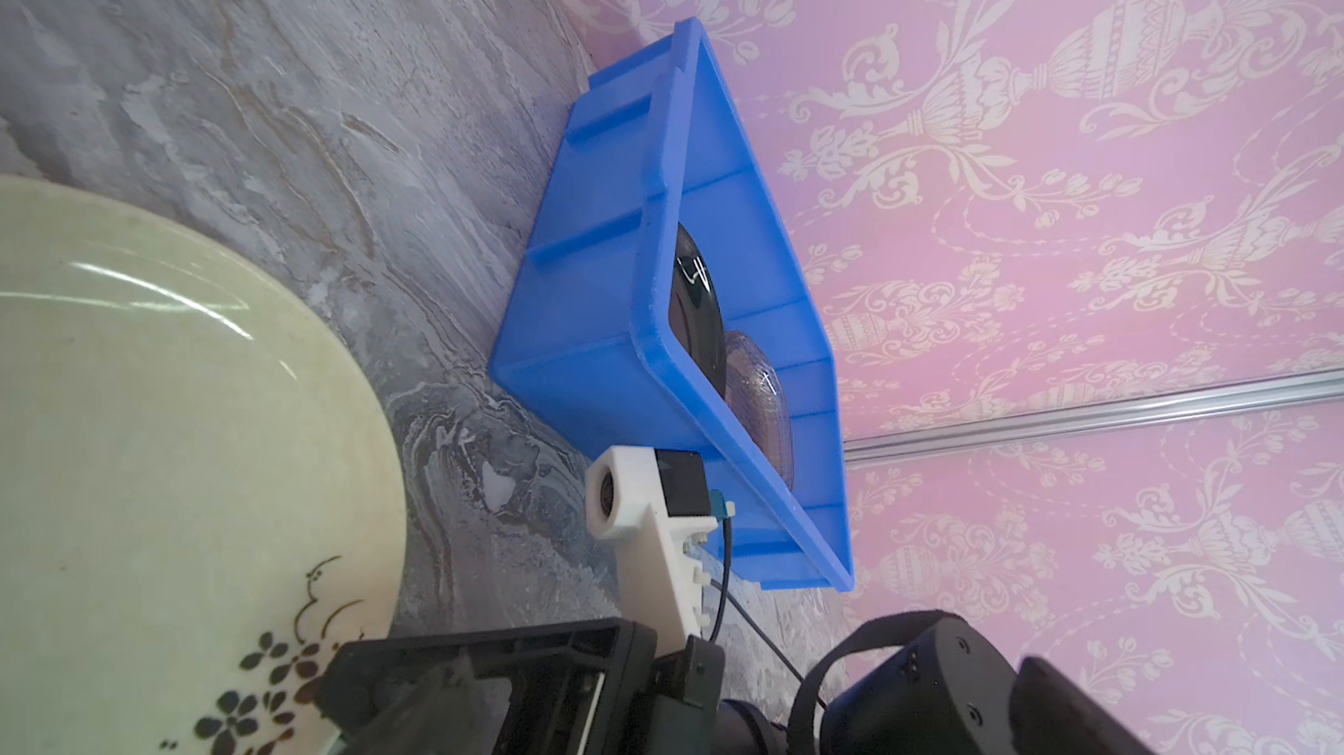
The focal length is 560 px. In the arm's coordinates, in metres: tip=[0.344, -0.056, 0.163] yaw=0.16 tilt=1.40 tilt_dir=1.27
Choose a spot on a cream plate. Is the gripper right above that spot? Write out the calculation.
Cream plate: pixel (185, 517)
Spot straight below the gripper: (193, 719)
Error right in the picture ≈ -0.022 m
Error up in the picture ≈ 0.041 m
Picture right, in the arm's axes = (cos(yaw), sin(yaw)) = (cos(0.16), sin(0.16)) = (0.987, 0.159)
Picture up, in the arm's axes = (-sin(yaw), cos(yaw)) = (-0.159, 0.987)
Move = error right × picture right + error up × picture up = -0.022 × (0.987, 0.159) + 0.041 × (-0.159, 0.987) = (-0.028, 0.037) m
New position = tip + move = (0.344, -0.056) + (-0.028, 0.037) = (0.316, -0.019) m
Distance to move = √((-0.028)² + 0.037²) = 0.046 m
Lined up (within 0.02 m)? 0.046 ≥ 0.02, so no
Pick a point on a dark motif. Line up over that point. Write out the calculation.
Dark motif: pixel (251, 716)
Spot straight below the gripper: (193, 719)
Error right in the picture ≈ 0.012 m
Error up in the picture ≈ 0.001 m
Picture right, in the arm's axes = (cos(yaw), sin(yaw)) = (cos(0.16), sin(0.16)) = (0.987, 0.159)
Picture up, in the arm's axes = (-sin(yaw), cos(yaw)) = (-0.159, 0.987)
Move = error right × picture right + error up × picture up = 0.012 × (0.987, 0.159) + 0.001 × (-0.159, 0.987) = (0.012, 0.003) m
New position = tip + move = (0.344, -0.056) + (0.012, 0.003) = (0.356, -0.053) m
Distance to move = √(0.012² + 0.003²) = 0.012 m
Lined up before moving (within 0.02 m)? 0.012 < 0.02, so yes
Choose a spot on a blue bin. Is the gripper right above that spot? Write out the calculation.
Blue bin: pixel (592, 363)
Spot straight below the gripper: (193, 719)
Error right in the picture ≈ 0.056 m
Error up in the picture ≈ 0.125 m
Picture right, in the arm's axes = (cos(yaw), sin(yaw)) = (cos(0.16), sin(0.16)) = (0.987, 0.159)
Picture up, in the arm's axes = (-sin(yaw), cos(yaw)) = (-0.159, 0.987)
Move = error right × picture right + error up × picture up = 0.056 × (0.987, 0.159) + 0.125 × (-0.159, 0.987) = (0.035, 0.132) m
New position = tip + move = (0.344, -0.056) + (0.035, 0.132) = (0.379, 0.076) m
Distance to move = √(0.035² + 0.132²) = 0.137 m
Lined up (within 0.02 m)? 0.137 ≥ 0.02, so no
